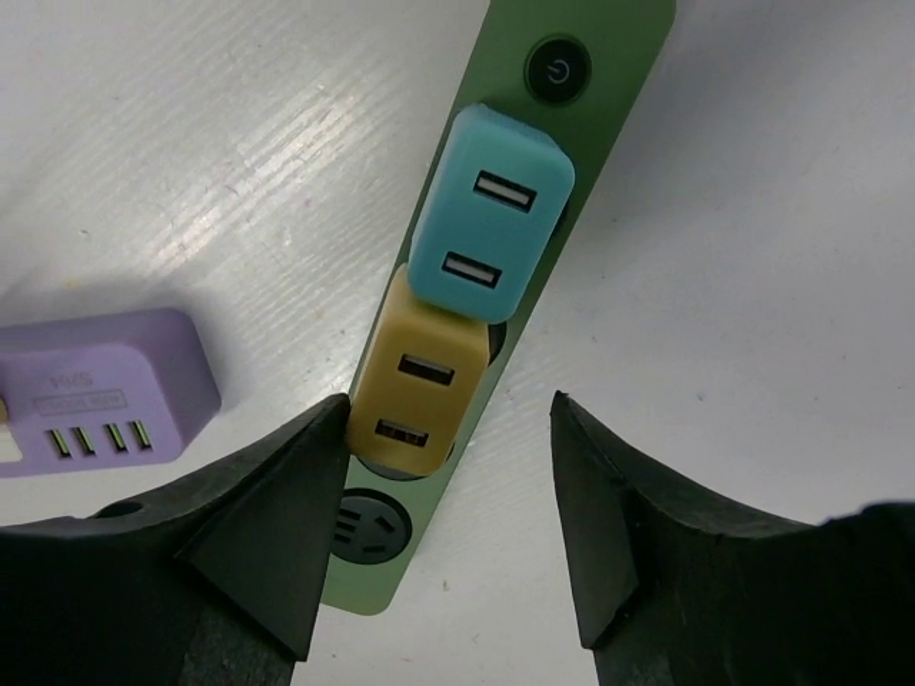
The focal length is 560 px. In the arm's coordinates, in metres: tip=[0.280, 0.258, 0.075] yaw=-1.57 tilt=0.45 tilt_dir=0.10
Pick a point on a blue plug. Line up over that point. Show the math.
Blue plug: pixel (491, 215)
Going straight down, the gripper lands at: (448, 409)
Offset right in the picture ≈ 0.011 m
Offset up in the picture ≈ 0.054 m
Picture right, in the arm's axes = (cos(yaw), sin(yaw)) = (cos(-1.57), sin(-1.57)) = (0.001, -1.000)
Picture up, in the arm's axes = (-sin(yaw), cos(yaw)) = (1.000, 0.001)
Move = offset right × picture right + offset up × picture up = 0.011 × (0.001, -1.000) + 0.054 × (1.000, 0.001) = (0.054, -0.011) m
Target = tip + move = (0.280, 0.258) + (0.054, -0.011) = (0.334, 0.247) m
Length of the move = √(0.054² + (-0.011)²) = 0.055 m
Lined up to begin with (within 0.02 m)? 0.055 ≥ 0.02, so no
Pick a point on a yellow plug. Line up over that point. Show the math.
Yellow plug: pixel (419, 373)
Going straight down, the gripper lands at: (448, 409)
Offset right in the picture ≈ -0.005 m
Offset up in the picture ≈ 0.018 m
Picture right, in the arm's axes = (cos(yaw), sin(yaw)) = (cos(-1.57), sin(-1.57)) = (0.001, -1.000)
Picture up, in the arm's axes = (-sin(yaw), cos(yaw)) = (1.000, 0.001)
Move = offset right × picture right + offset up × picture up = -0.005 × (0.001, -1.000) + 0.018 × (1.000, 0.001) = (0.018, 0.005) m
Target = tip + move = (0.280, 0.258) + (0.018, 0.005) = (0.298, 0.263) m
Length of the move = √(0.018² + 0.005²) = 0.019 m
Lined up to begin with (within 0.02 m)? 0.019 < 0.02, so yes
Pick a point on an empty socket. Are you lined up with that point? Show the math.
Empty socket: pixel (375, 522)
Going straight down, the gripper lands at: (448, 409)
Offset right in the picture ≈ -0.031 m
Offset up in the picture ≈ -0.072 m
Picture right, in the arm's axes = (cos(yaw), sin(yaw)) = (cos(-1.57), sin(-1.57)) = (0.001, -1.000)
Picture up, in the arm's axes = (-sin(yaw), cos(yaw)) = (1.000, 0.001)
Move = offset right × picture right + offset up × picture up = -0.031 × (0.001, -1.000) + (-0.072) × (1.000, 0.001) = (-0.072, 0.031) m
Target = tip + move = (0.280, 0.258) + (-0.072, 0.031) = (0.208, 0.289) m
Length of the move = √((-0.072)² + 0.031²) = 0.078 m
Lined up (within 0.02 m)? 0.078 ≥ 0.02, so no
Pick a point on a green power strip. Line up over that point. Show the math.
Green power strip: pixel (601, 86)
Going straight down, the gripper lands at: (448, 409)
Offset right in the picture ≈ 0.038 m
Offset up in the picture ≈ 0.078 m
Picture right, in the arm's axes = (cos(yaw), sin(yaw)) = (cos(-1.57), sin(-1.57)) = (0.001, -1.000)
Picture up, in the arm's axes = (-sin(yaw), cos(yaw)) = (1.000, 0.001)
Move = offset right × picture right + offset up × picture up = 0.038 × (0.001, -1.000) + 0.078 × (1.000, 0.001) = (0.078, -0.038) m
Target = tip + move = (0.280, 0.258) + (0.078, -0.038) = (0.358, 0.220) m
Length of the move = √(0.078² + (-0.038)²) = 0.087 m
Lined up to begin with (within 0.02 m)? 0.087 ≥ 0.02, so no
